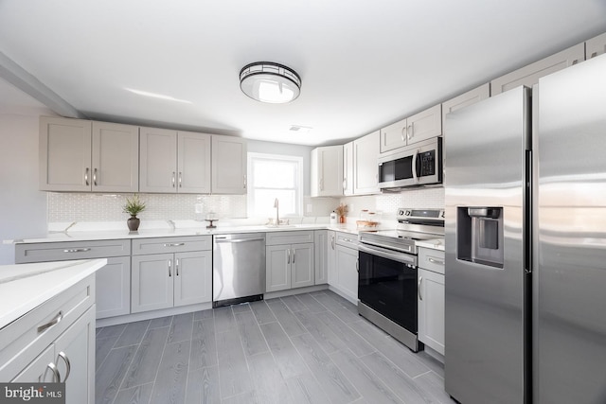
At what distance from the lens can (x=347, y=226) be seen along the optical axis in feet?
12.6

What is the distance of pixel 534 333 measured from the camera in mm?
1195

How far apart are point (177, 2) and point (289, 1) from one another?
0.58 metres

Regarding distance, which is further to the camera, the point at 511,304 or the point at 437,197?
the point at 437,197

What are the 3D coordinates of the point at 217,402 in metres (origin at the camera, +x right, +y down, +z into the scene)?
(-0.54, 1.27, 1.53)

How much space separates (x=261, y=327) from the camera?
8.09ft

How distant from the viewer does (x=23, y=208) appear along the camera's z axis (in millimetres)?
2658

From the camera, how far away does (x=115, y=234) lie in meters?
2.71

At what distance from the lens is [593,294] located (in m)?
1.01

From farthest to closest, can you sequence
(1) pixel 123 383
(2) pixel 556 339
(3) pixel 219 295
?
(3) pixel 219 295 > (1) pixel 123 383 > (2) pixel 556 339

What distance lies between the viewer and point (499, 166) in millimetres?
1308

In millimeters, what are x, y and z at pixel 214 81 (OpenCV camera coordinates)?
(-753, -1023, 2053)

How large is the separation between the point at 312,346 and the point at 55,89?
10.9 feet

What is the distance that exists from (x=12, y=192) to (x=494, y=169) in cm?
441

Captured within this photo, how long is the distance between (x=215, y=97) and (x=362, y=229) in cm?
225

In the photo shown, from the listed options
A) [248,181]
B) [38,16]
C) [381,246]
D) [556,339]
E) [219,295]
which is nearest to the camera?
[556,339]

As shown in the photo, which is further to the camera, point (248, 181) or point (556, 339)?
point (248, 181)

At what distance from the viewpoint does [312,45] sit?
1593 millimetres

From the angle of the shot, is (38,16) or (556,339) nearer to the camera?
(556,339)

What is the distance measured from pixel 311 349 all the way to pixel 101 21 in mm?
2719

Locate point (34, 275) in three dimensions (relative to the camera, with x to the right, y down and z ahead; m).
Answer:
(-1.13, 0.31, 1.02)

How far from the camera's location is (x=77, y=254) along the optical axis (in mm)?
2393

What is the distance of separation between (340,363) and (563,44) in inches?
106
